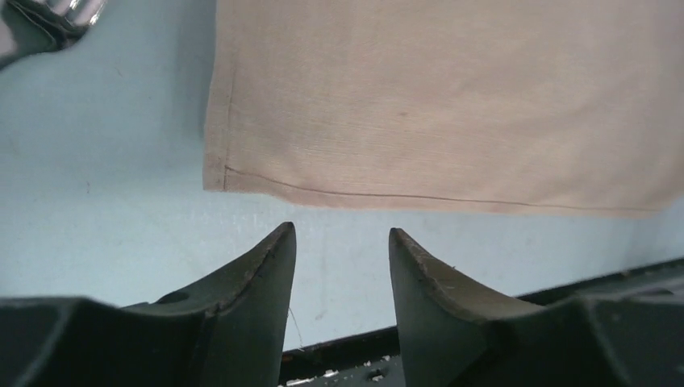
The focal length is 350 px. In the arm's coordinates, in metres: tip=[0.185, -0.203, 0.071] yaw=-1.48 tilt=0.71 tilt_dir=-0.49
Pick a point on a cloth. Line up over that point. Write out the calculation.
Cloth: at (440, 105)
Spot straight below the gripper: (295, 196)
Gap right in the image ≈ 0.100 m
Gap up in the image ≈ 0.049 m
Image right, in the arm's axes = (cos(yaw), sin(yaw)) = (cos(-1.48), sin(-1.48)) = (0.091, -0.996)
Image up, in the arm's axes = (-sin(yaw), cos(yaw)) = (0.996, 0.091)
Move = gap right × image right + gap up × image up = 0.100 × (0.091, -0.996) + 0.049 × (0.996, 0.091) = (0.058, -0.095) m
Goal = tip + move = (0.185, -0.203) + (0.058, -0.095) = (0.243, -0.298) m
Distance to move = √(0.058² + (-0.095)²) = 0.111 m
Lined up already (within 0.02 m)? 0.111 ≥ 0.02, so no
